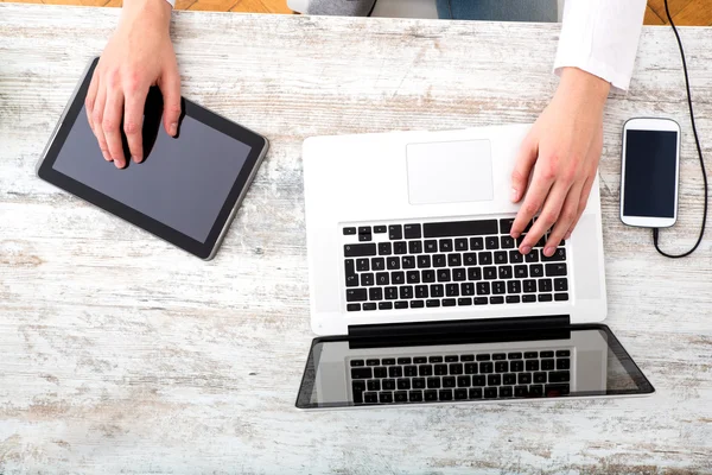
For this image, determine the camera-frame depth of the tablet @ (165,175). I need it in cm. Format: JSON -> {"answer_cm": 113.0}
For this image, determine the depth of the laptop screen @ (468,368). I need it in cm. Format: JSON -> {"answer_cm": 105.4}
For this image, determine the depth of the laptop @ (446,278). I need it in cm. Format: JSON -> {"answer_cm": 111.0}
